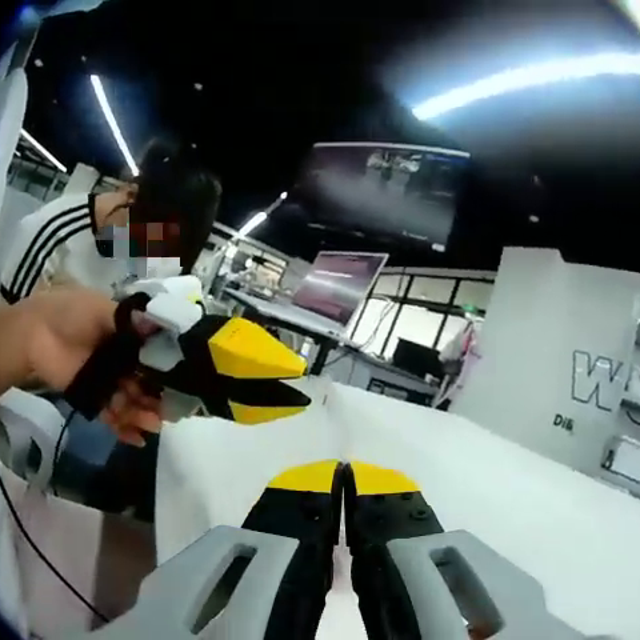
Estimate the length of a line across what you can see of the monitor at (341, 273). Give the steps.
Physical size: about 22.3 cm
Edge pixels: (319, 314), (354, 252)
Apparent size = sqrt((354 - 319)^2 + (314 - 252)^2) = 71 px
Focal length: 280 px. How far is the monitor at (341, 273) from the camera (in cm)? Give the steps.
Depth = focal length * physical size / apparent size = 280 * 22.3 / 71 = 87.9 cm
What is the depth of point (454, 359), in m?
2.682
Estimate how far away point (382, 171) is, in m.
0.787
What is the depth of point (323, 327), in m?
0.767
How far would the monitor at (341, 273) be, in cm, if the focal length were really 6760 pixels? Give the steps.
Depth = focal length * physical size / apparent size = 6760 * 22.3 / 71 = 2123.2 cm
